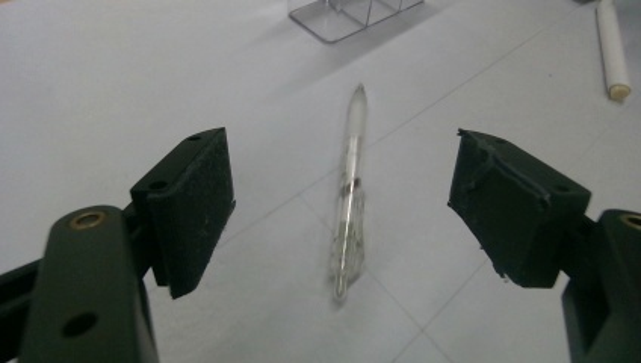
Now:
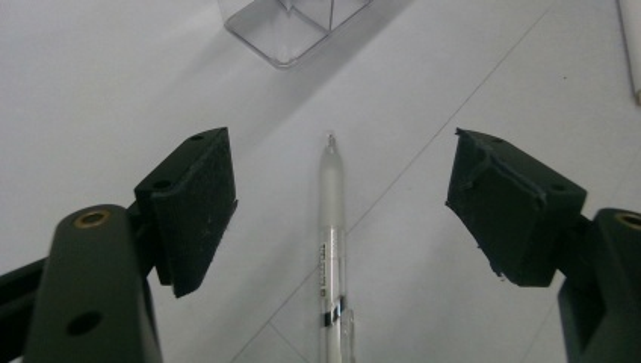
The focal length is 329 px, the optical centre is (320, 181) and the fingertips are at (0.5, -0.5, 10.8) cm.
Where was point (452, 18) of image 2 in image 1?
[463, 29]
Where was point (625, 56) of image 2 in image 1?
[601, 66]
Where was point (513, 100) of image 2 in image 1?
[506, 85]
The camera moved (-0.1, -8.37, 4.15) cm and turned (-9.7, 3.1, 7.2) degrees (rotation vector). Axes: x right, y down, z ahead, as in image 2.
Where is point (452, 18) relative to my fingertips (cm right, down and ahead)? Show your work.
Same point in image 1: (463, 29)
Lens distortion: small
With the camera's turn undone = (463, 29) rotated by (9.7, -3.1, -7.2) degrees = (431, -59)
Shift in y = -59 - 18 = -77 px
Pixels from centre = -59 - 181 = -240 px
Depth = (focal length * move down - pixels from centre * move ahead) / shift = (329 * (-8.37) - (-240) * 4.15) / (-77) = (-2753.73 - (-996)) / (-77) = -1757.73 / (-77) = 22.8 cm
Right of the camera = (x - centre x) * depth / focal length = (452 - 320) * 22.8 / 329 = 9.1 cm
Down from the camera = (y - centre y) * depth / focal length = (18 - 181) * 22.8 / 329 = -11.3 cm
Offset = (right, down, depth) - fingertips = (9.1, -11.3, 22.8) - (0.5, -0.5, 10.8) = (8.6, -10.8, 12.0) cm
Would closing now pinch that exact spot? no
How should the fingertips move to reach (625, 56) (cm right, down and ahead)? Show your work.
Same point in image 1: (601, 66)
Lens distortion: small
With the camera's turn undone = (601, 66) rotated by (9.7, -3.1, -7.2) degrees = (573, -30)
Shift in y = -30 - 56 = -86 px
Pixels from centre = -30 - 181 = -211 px
Depth = (focal length * move down - pixels from centre * move ahead) / shift = (329 * (-8.37) - (-211) * 4.15) / (-86) = (-2753.73 - (-875.65)) / (-86) = -1878.08 / (-86) = 21.8 cm
Right of the camera = (x - centre x) * depth / focal length = (625 - 320) * 21.8 / 329 = 20.2 cm
Down from the camera = (y - centre y) * depth / focal length = (56 - 181) * 21.8 / 329 = -8.3 cm
Offset = (right, down, depth) - fingertips = (20.2, -8.3, 21.8) - (0.5, -0.5, 10.8) = (19.7, -7.8, 11.0) cm
Would closing now pinch that exact spot? no
